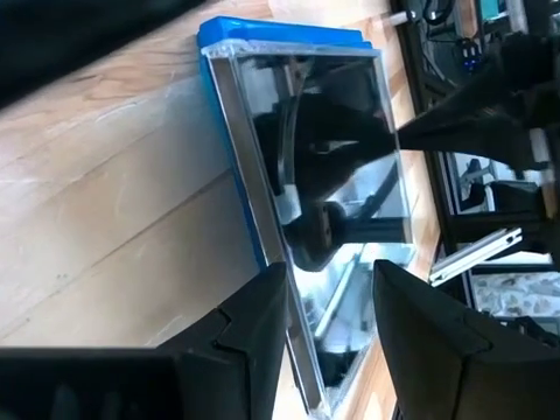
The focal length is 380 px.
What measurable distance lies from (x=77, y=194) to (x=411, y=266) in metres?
0.375

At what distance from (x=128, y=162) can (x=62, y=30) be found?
4.5 cm

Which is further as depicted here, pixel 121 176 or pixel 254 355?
pixel 121 176

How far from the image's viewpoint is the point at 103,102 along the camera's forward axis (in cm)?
13.2

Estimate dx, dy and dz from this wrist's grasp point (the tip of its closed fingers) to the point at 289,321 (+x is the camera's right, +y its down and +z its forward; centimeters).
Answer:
(-1.2, 1.8, 1.9)

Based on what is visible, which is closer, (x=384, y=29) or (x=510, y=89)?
(x=510, y=89)

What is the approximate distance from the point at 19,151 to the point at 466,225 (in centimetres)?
56.4

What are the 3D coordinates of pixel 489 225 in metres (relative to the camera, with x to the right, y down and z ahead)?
(0.304, 0.023, 0.531)

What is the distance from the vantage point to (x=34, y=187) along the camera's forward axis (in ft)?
0.367

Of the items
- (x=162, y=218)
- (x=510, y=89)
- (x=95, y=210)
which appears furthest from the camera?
(x=510, y=89)

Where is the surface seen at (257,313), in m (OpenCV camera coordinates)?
(-0.004, 0.020, 0.072)

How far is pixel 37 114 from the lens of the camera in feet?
0.377

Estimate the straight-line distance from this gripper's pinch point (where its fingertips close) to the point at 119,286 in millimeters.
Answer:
73

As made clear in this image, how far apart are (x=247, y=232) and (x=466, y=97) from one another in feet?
0.455

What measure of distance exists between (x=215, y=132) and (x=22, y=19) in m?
0.080

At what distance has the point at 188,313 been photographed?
0.154 metres

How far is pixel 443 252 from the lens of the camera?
0.572 metres

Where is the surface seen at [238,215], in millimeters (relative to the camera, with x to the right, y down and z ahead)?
(-20, 3, 184)

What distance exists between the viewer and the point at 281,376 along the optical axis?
0.200 meters

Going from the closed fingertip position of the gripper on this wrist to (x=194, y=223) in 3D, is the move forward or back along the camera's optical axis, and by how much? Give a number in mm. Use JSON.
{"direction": "forward", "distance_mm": 52}

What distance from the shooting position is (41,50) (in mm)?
117

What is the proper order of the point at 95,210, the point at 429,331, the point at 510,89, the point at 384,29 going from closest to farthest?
the point at 429,331, the point at 95,210, the point at 510,89, the point at 384,29

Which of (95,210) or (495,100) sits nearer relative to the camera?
(95,210)

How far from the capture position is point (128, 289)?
0.436ft

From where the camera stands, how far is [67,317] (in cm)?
11.6

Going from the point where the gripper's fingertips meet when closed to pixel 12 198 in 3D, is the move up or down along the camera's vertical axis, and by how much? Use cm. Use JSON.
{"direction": "up", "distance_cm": 2.3}

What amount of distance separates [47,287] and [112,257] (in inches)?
0.85
